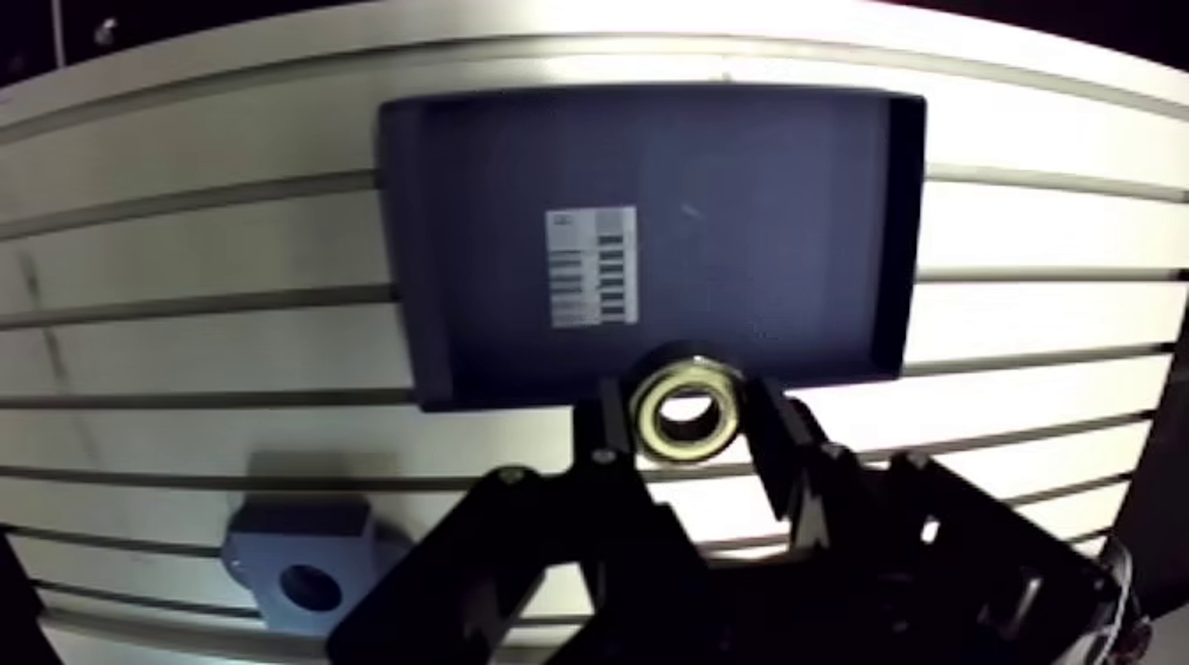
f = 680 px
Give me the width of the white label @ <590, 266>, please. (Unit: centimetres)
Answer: 3.7
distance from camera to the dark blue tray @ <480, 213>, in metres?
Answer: 0.266
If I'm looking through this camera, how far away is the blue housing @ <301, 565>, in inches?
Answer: 12.6
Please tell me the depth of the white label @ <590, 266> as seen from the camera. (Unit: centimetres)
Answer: 27.6
